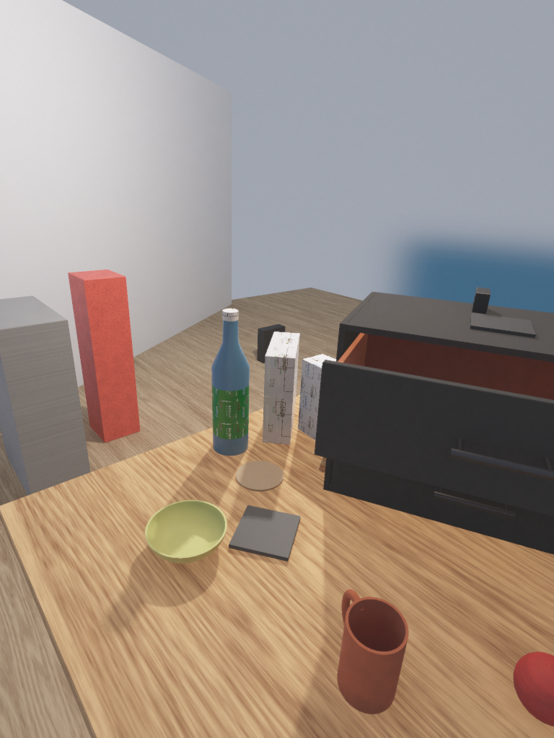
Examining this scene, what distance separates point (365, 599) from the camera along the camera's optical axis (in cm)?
48.2

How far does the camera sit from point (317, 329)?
16.322 feet

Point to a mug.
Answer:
(364, 665)

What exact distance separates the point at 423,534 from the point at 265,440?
0.376m

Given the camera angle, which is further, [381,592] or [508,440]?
[381,592]

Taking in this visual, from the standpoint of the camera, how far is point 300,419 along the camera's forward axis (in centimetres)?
99.2

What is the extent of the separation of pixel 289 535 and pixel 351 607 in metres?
0.222

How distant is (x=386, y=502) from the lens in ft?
2.460

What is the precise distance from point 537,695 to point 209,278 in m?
5.045

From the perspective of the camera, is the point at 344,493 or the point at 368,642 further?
the point at 344,493

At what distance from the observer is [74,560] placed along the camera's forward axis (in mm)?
633

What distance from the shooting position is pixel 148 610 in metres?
0.562

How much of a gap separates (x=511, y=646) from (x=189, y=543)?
1.490ft

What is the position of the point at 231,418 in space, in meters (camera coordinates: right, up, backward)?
(-0.091, -0.099, -0.863)

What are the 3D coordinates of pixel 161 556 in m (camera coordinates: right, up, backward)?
(-0.163, -0.264, -0.607)

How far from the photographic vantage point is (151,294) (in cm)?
406.9

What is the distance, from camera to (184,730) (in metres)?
0.440

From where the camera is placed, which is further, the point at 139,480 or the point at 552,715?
the point at 139,480
